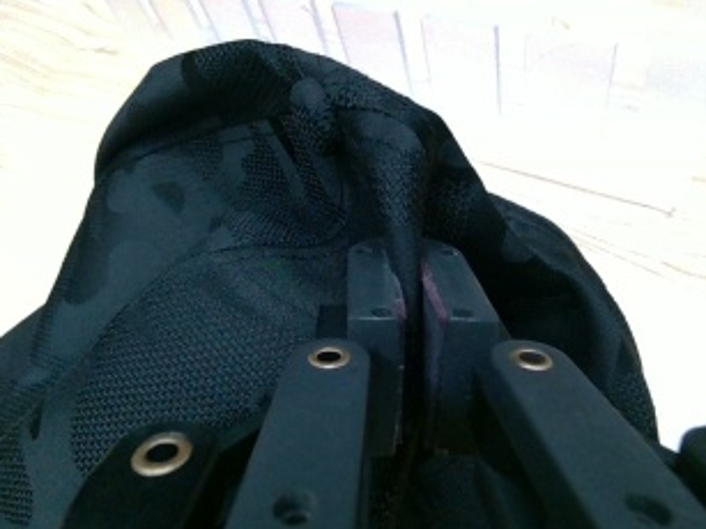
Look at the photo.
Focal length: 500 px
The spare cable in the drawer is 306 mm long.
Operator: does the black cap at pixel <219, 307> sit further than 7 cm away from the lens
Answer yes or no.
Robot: Yes
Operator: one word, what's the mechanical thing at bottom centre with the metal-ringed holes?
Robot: gripper
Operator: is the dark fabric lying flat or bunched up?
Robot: bunched up
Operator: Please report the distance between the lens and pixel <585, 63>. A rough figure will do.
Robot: Approx. 18 cm
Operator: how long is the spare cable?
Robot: 306 mm
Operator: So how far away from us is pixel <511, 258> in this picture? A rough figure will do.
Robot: Approx. 11 cm
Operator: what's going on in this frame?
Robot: A robot gripper is pinching a dark, camo-patterned fabric item with mesh areas, over a pale wood-look surface.
